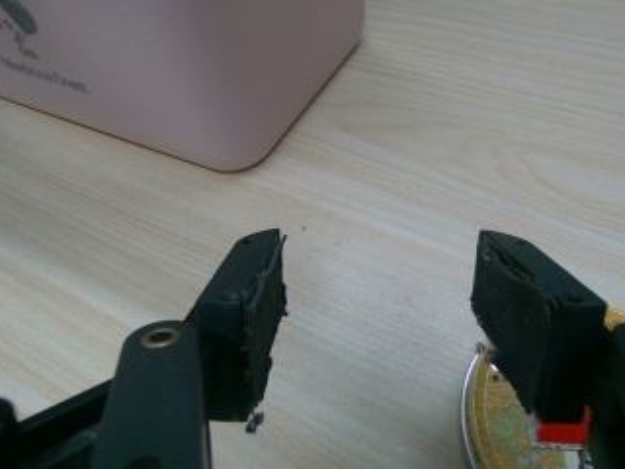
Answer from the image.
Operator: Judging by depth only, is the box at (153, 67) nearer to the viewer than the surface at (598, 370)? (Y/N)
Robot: N.
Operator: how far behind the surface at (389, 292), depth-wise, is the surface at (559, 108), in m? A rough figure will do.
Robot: 0.05
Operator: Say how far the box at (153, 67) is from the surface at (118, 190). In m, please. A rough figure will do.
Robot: 0.07
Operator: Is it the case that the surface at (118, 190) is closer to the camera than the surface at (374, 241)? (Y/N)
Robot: N.
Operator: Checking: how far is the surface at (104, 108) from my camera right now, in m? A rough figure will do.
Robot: 0.20
